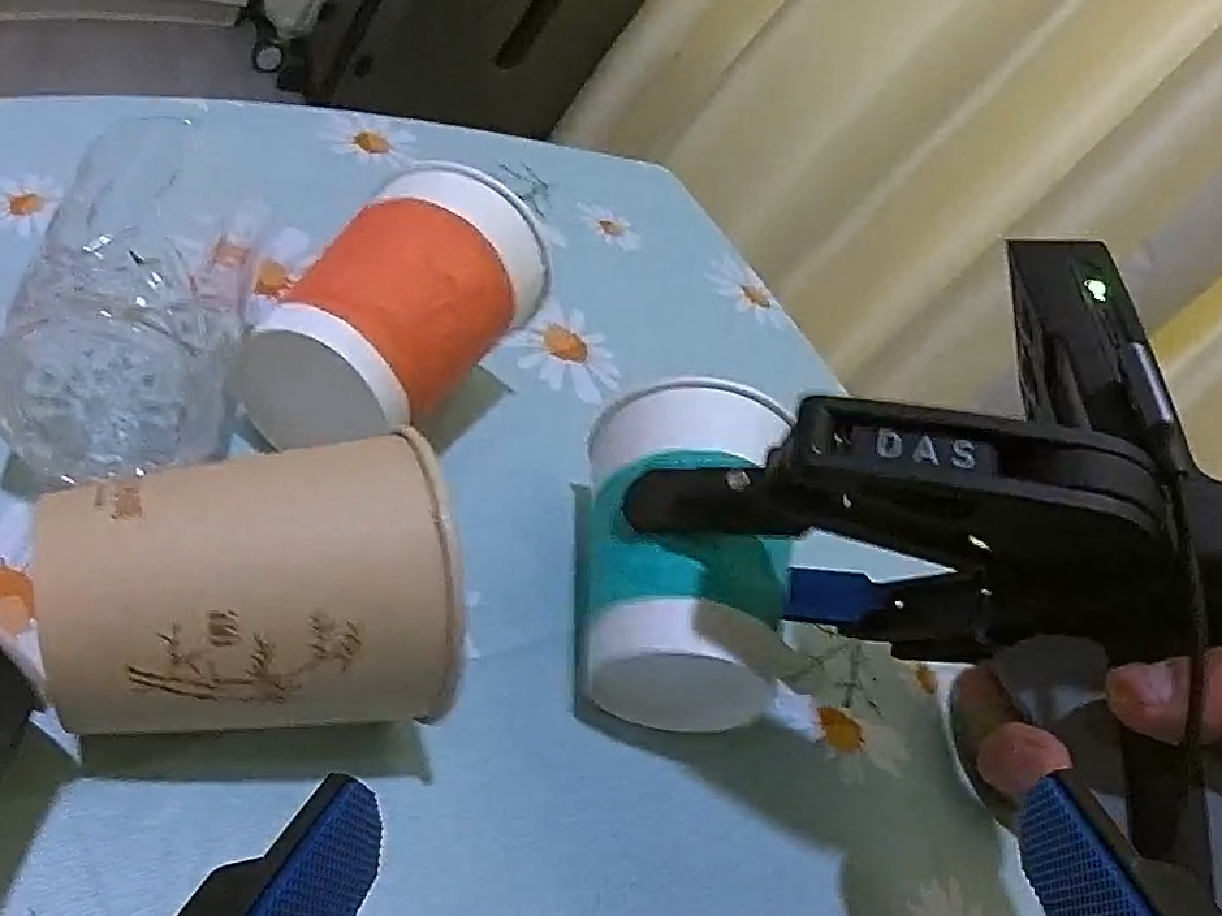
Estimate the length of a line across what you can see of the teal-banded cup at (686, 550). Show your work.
True size ≈ 10.8 cm
Opposite edges: (684, 731), (688, 379)
Size in pixels = √((688 − 684)² + (731 − 379)²) = 352 px
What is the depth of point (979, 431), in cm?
16.4
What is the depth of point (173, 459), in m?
0.156
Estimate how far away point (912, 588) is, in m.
0.260
